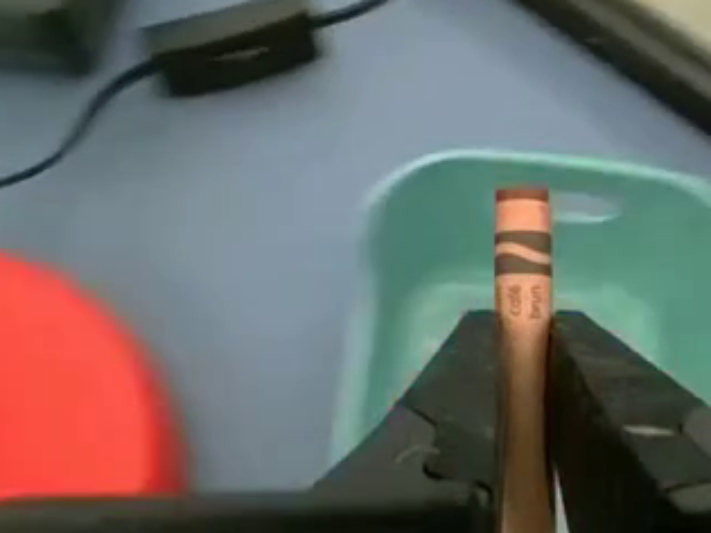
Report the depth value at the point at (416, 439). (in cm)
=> 6.9 centimeters
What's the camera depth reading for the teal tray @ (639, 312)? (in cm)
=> 22.4 centimeters
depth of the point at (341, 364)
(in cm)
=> 23.2 centimeters
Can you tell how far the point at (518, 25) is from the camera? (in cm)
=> 28.1 centimeters
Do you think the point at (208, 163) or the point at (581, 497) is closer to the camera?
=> The point at (581, 497)
